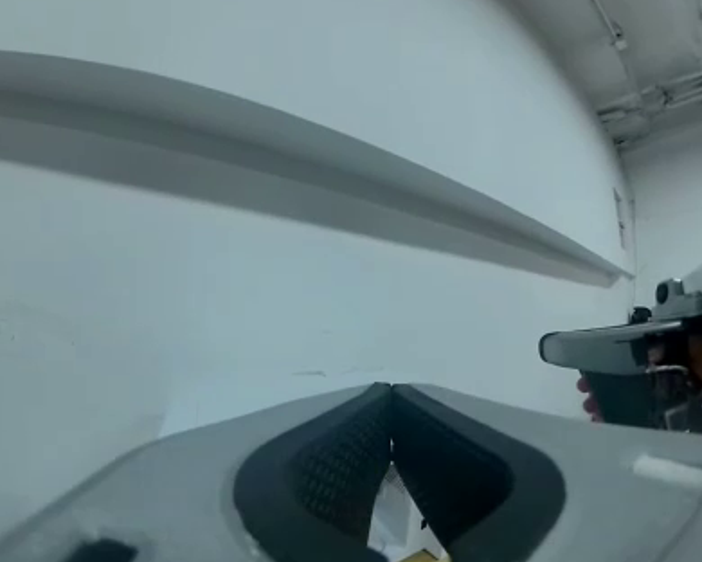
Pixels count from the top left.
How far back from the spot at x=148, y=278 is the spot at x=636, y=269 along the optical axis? ~62.2 in
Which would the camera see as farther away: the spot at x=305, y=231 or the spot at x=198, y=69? the spot at x=305, y=231
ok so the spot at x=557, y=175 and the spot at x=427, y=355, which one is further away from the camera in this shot the spot at x=557, y=175
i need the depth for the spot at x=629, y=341 ~4.8 in
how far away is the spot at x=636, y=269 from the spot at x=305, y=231 ~139.0 in
